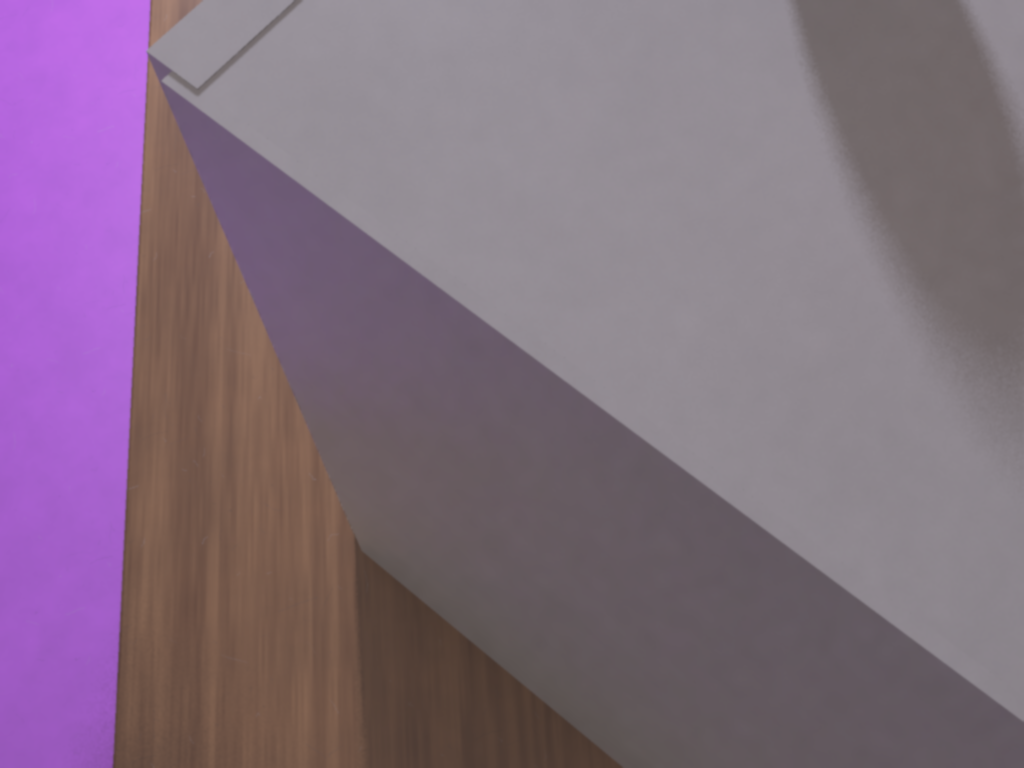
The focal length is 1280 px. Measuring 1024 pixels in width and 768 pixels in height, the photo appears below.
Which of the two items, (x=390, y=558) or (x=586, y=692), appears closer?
(x=586, y=692)

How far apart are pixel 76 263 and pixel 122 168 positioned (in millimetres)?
150

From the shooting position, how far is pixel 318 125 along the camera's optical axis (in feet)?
0.95

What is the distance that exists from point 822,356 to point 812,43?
8.0 centimetres

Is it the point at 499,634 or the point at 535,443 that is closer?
the point at 535,443

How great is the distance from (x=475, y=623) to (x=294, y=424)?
0.17 m

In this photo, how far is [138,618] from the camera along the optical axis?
0.65m

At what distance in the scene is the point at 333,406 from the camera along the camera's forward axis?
17.22 inches

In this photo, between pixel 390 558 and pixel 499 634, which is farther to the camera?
pixel 390 558

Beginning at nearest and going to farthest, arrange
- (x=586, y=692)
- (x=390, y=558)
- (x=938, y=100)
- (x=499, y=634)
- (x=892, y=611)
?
(x=892, y=611)
(x=938, y=100)
(x=586, y=692)
(x=499, y=634)
(x=390, y=558)

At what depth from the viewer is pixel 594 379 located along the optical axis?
264 mm

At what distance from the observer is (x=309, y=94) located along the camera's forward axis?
0.29m

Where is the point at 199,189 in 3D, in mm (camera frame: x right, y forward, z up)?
(-182, 746, 113)

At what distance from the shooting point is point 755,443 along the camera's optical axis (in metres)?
0.26

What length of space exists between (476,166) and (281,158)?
0.04 metres

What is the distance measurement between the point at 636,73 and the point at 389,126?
0.06 m

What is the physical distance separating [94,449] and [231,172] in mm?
1333

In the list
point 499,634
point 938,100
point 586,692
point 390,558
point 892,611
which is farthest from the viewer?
point 390,558

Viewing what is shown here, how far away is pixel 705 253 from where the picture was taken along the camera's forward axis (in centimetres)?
27.5

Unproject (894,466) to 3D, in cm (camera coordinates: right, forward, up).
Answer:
(7.6, 25.6, -1.6)

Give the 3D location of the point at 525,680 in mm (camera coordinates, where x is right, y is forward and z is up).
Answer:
(7, 618, -143)

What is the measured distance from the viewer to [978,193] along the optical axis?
0.28m

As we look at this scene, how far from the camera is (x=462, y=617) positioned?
60.1 cm
